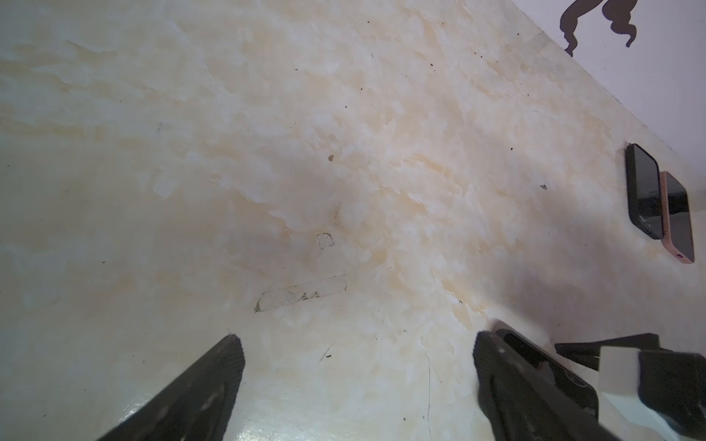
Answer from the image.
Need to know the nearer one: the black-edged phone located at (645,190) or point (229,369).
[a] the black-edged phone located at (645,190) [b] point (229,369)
[b]
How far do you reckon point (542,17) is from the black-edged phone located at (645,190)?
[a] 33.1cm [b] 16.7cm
[a]
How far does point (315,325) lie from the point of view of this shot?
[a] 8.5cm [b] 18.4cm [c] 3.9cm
[b]
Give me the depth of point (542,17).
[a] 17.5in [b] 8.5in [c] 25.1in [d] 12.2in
[a]
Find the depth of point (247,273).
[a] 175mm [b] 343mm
[a]
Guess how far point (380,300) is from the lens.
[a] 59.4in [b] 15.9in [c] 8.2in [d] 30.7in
[c]
